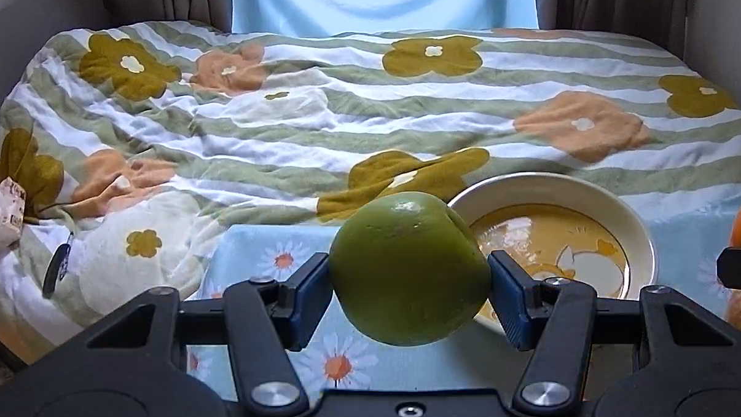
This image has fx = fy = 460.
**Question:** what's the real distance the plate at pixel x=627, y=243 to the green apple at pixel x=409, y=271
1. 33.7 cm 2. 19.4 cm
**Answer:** 1.

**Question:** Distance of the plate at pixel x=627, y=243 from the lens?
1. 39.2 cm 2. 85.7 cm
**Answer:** 1.

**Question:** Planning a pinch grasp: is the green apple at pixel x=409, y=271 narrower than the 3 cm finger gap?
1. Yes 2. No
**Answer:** 2.

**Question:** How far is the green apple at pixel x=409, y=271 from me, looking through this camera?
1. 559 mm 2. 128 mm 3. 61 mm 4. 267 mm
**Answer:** 2.

